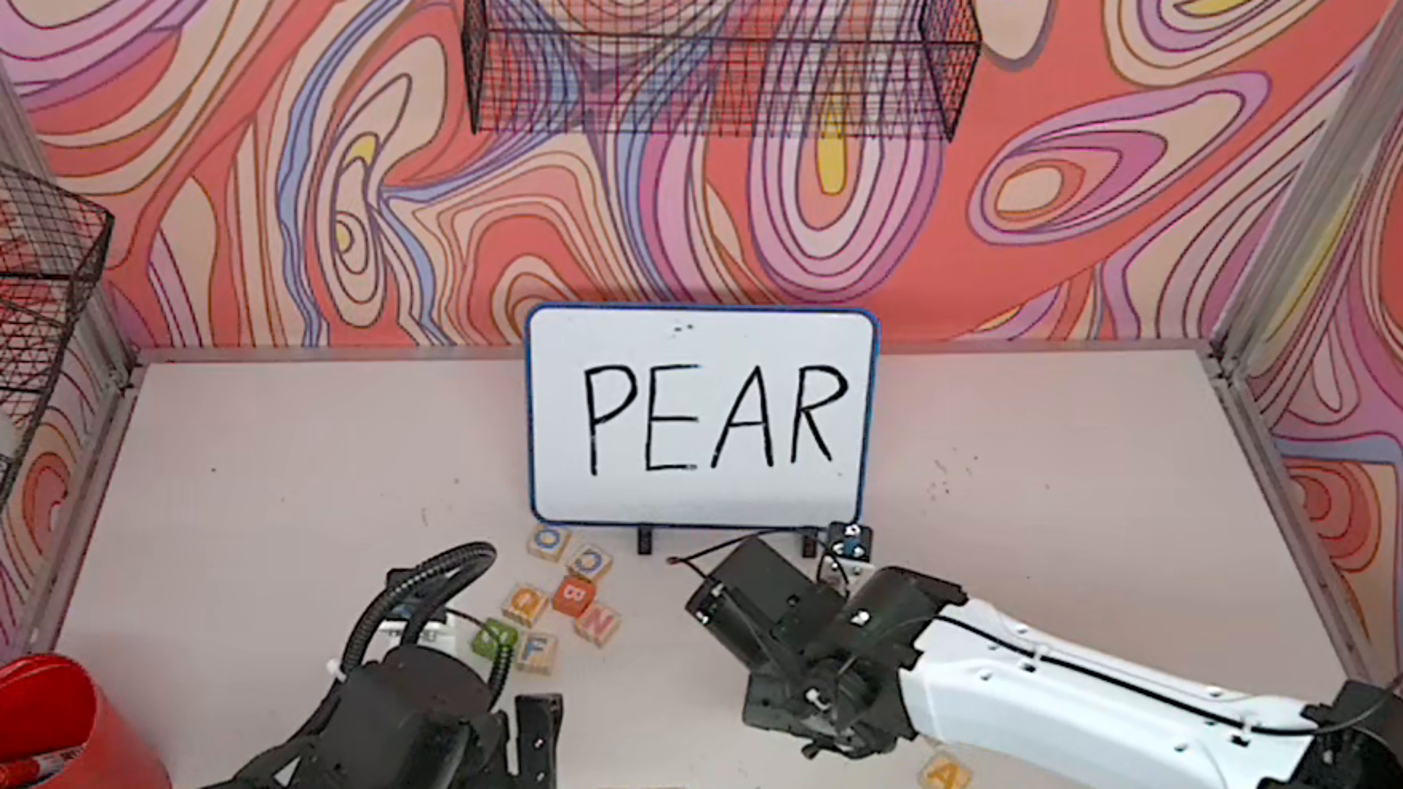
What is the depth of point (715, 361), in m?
0.998
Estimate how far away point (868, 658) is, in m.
0.599
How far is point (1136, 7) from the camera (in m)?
0.989
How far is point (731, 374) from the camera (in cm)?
100.6
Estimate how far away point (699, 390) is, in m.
1.006
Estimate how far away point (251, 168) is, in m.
1.092
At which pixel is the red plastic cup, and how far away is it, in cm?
(26, 727), 81.8 cm
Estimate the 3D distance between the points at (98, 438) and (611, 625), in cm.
59.4
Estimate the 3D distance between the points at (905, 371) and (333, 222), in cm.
59.3
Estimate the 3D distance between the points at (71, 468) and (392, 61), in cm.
53.1
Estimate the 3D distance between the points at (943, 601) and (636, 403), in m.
0.451
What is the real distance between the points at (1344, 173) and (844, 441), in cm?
53.7
